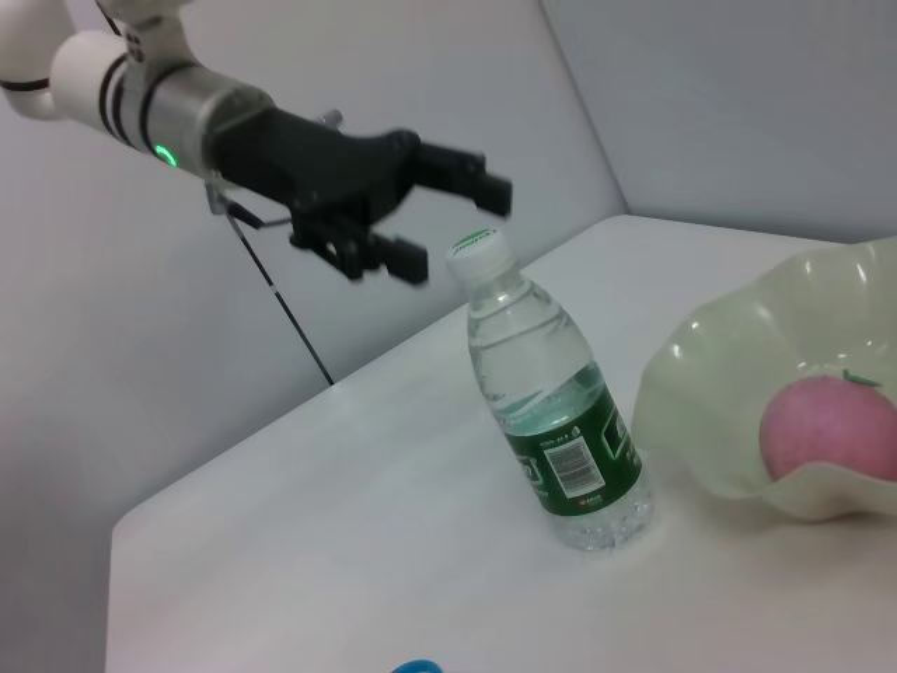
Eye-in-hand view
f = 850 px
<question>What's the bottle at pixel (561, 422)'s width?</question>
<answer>Around 58 mm.</answer>
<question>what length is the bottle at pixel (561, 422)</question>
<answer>Around 181 mm.</answer>
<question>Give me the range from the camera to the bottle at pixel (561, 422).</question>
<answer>Around 416 mm.</answer>
